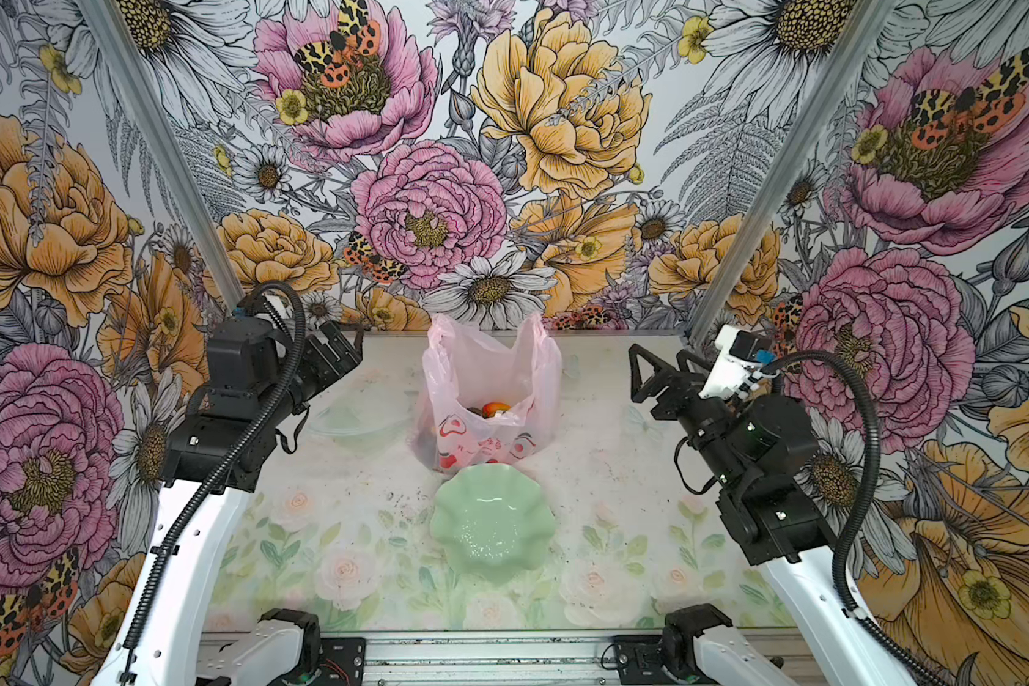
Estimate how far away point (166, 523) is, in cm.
40.9
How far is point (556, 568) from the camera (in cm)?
85.3
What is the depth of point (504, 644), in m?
0.786
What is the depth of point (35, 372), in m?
0.626
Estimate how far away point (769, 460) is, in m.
0.476
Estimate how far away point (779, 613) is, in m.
0.804
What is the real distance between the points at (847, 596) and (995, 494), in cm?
34.9
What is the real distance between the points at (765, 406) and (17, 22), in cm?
102.9
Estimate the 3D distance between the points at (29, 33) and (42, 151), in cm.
14.9
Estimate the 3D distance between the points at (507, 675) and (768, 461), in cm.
53.2
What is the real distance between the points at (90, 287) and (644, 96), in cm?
99.7
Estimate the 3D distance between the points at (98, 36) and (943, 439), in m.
1.402
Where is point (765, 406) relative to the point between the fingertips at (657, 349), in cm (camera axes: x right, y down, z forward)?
3.5, 7.0, -17.8
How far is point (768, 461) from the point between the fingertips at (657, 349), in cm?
22.6
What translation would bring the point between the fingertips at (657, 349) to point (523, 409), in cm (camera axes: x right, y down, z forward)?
-17.0, 9.6, 15.0
